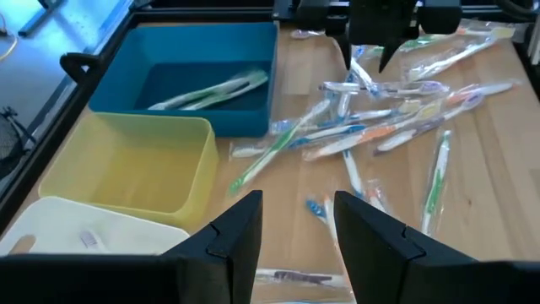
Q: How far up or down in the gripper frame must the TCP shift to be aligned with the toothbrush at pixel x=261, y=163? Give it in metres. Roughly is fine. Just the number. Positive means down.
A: 0.08
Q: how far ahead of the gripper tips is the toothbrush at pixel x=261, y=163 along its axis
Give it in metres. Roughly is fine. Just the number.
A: 0.24
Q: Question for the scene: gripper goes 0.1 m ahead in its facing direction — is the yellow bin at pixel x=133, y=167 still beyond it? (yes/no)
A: Yes
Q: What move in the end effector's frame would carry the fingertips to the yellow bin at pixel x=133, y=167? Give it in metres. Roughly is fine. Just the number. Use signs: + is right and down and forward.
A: [-0.21, 0.10, 0.26]
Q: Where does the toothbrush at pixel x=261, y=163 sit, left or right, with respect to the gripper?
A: left
